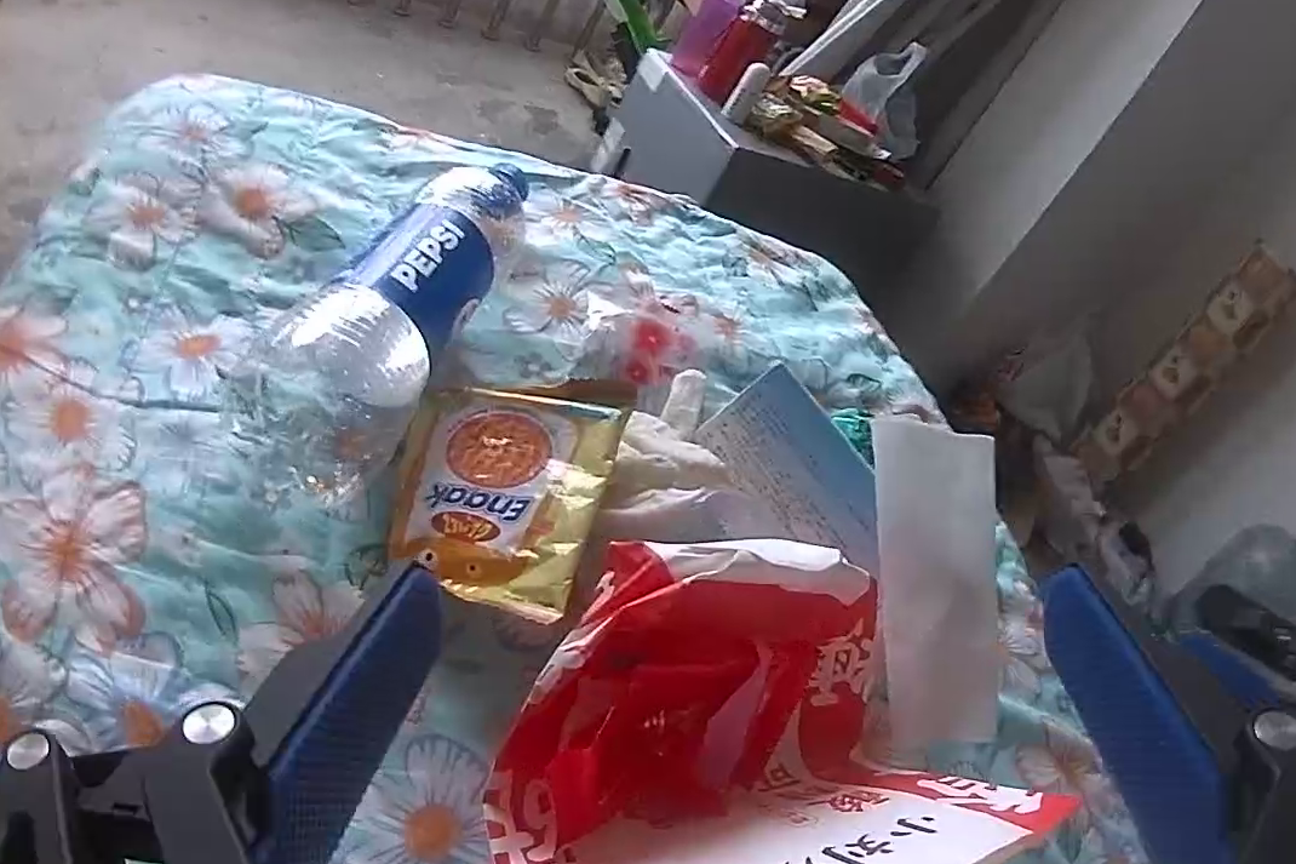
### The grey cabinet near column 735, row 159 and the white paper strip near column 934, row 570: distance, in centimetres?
about 88.8 cm

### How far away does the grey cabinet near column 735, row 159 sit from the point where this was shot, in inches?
about 43.3 in

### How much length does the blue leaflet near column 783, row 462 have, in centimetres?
about 10.3 cm

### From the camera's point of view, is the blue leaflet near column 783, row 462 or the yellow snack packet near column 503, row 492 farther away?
the blue leaflet

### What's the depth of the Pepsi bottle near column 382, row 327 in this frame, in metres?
about 0.259 m

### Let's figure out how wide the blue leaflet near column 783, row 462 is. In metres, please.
about 0.050 m

